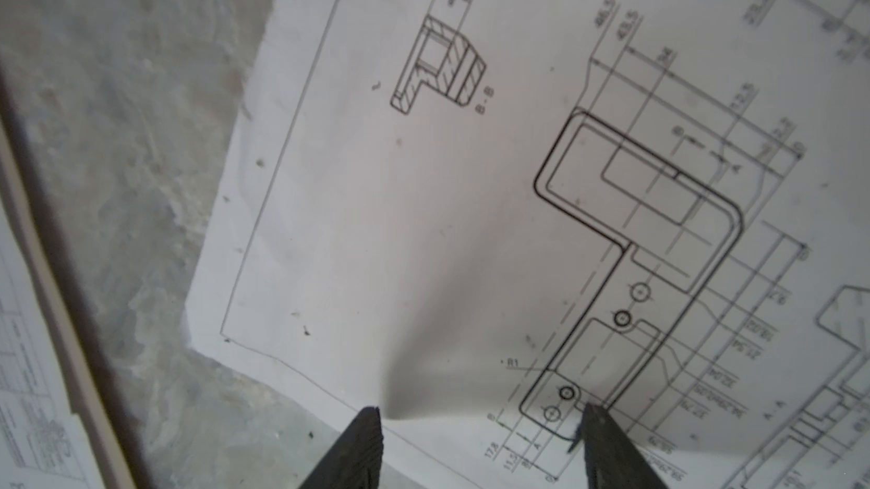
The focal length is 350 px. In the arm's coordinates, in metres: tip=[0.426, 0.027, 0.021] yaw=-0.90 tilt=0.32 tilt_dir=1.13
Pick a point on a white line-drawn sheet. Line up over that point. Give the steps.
White line-drawn sheet: pixel (613, 148)
Going straight down, the gripper lands at: (478, 411)
Error right in the picture ≈ 0.031 m
Error up in the picture ≈ 0.068 m
Picture right, in the arm's axes = (cos(yaw), sin(yaw)) = (cos(-0.90), sin(-0.90)) = (0.622, -0.783)
Picture up, in the arm's axes = (-sin(yaw), cos(yaw)) = (0.783, 0.622)
Move = error right · picture right + error up · picture up = 0.031 · (0.622, -0.783) + 0.068 · (0.783, 0.622) = (0.073, 0.018) m
New position = tip + move = (0.426, 0.027) + (0.073, 0.018) = (0.499, 0.045) m
Length of the move = √(0.073² + 0.018²) = 0.075 m
Lined up to begin with (within 0.02 m)? 0.075 ≥ 0.02, so no
